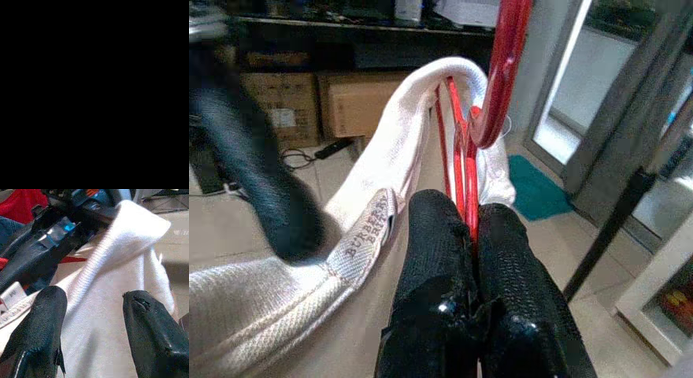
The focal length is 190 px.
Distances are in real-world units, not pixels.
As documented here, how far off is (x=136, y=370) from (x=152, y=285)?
6.2cm

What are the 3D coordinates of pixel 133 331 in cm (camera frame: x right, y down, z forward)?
(1.7, 2.1, 8.8)

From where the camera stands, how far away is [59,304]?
0.09m

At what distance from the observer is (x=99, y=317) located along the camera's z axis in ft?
0.45

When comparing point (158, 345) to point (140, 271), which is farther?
point (140, 271)

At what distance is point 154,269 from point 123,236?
34 millimetres

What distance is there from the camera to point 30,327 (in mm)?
66

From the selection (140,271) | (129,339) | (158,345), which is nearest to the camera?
(158,345)

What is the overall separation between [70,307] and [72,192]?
7.3cm

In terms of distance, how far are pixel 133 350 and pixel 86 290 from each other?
0.04 metres

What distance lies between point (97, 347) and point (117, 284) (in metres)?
0.05

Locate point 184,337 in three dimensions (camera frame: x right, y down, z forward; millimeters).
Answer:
(30, 18, 67)

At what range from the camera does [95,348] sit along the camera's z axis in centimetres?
15.0

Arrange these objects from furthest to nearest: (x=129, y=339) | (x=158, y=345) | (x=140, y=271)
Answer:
(x=140, y=271)
(x=129, y=339)
(x=158, y=345)

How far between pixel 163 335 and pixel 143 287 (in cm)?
6.9

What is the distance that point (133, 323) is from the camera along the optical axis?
8.8cm

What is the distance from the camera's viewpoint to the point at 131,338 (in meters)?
0.09

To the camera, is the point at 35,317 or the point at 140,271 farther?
the point at 140,271

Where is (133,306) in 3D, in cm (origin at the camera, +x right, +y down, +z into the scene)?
(1.7, 1.0, 8.7)

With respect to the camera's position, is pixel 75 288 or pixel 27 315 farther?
pixel 75 288

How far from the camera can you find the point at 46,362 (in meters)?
0.06

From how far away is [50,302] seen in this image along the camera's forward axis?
3.20 inches

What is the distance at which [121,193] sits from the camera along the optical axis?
0.14m
